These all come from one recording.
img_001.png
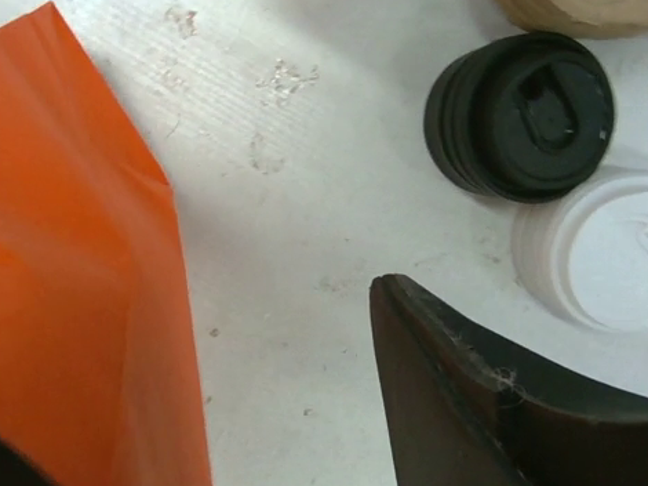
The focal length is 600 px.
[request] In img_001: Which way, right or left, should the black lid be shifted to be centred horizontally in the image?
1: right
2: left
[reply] 2: left
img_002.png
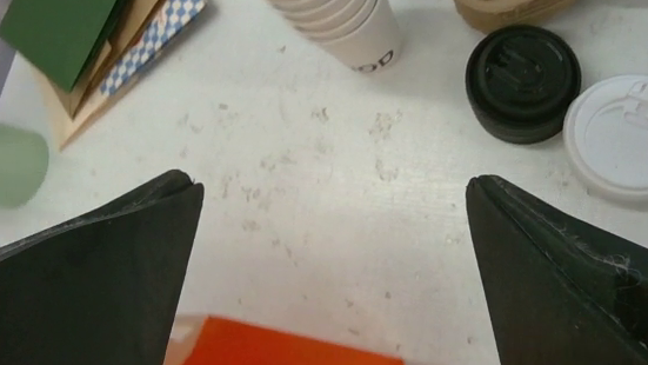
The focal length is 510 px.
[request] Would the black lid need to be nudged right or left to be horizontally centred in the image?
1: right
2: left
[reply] 2: left
